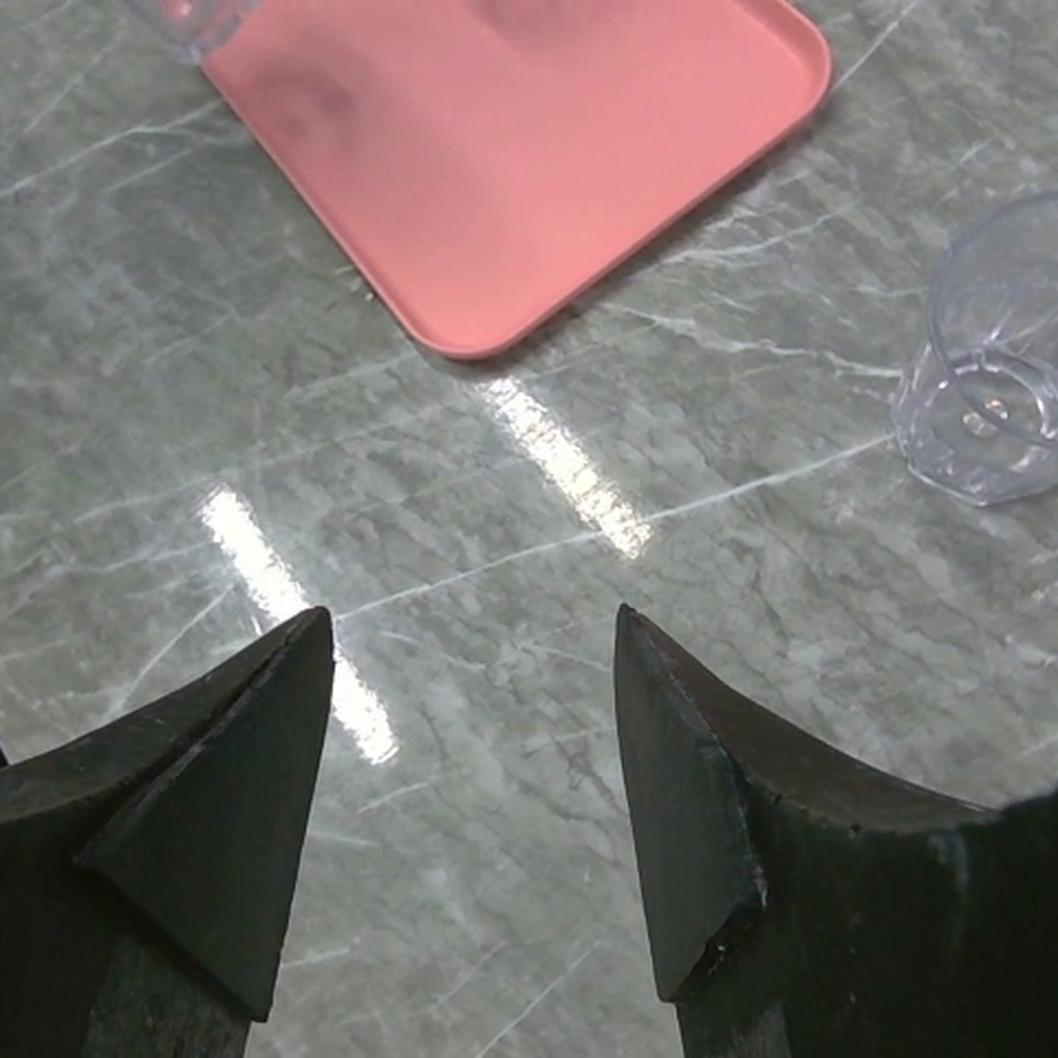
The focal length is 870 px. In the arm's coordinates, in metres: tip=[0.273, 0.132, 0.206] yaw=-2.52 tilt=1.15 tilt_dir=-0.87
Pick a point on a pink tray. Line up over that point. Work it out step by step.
Pink tray: pixel (490, 153)
Where the gripper would land: (589, 704)
Error right in the image ≈ -0.038 m
Error up in the image ≈ 0.251 m
Image right, in the arm's axes = (cos(yaw), sin(yaw)) = (cos(-2.52), sin(-2.52)) = (-0.813, -0.582)
Image up, in the arm's axes = (-sin(yaw), cos(yaw)) = (0.582, -0.813)
Move = error right × image right + error up × image up = -0.038 × (-0.813, -0.582) + 0.251 × (0.582, -0.813) = (0.177, -0.182) m
New position = tip + move = (0.273, 0.132) + (0.177, -0.182) = (0.450, -0.050) m
Length of the move = √(0.177² + (-0.182)²) = 0.254 m
Lined up before moving (within 0.02 m)? 0.254 ≥ 0.02, so no
